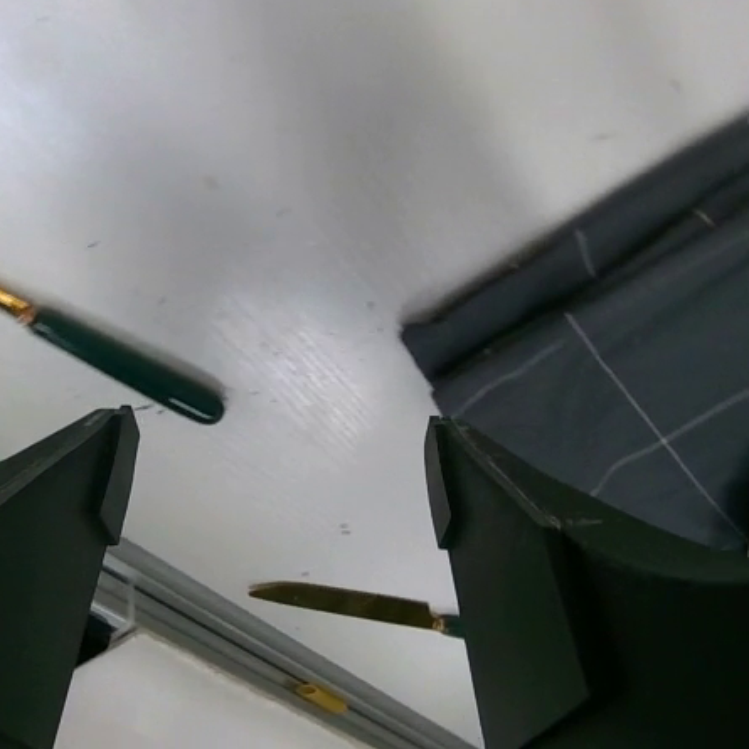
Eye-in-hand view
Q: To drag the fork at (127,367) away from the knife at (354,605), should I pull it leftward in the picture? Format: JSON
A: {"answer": "yes"}
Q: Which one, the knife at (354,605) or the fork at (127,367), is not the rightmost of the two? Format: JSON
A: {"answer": "the fork"}
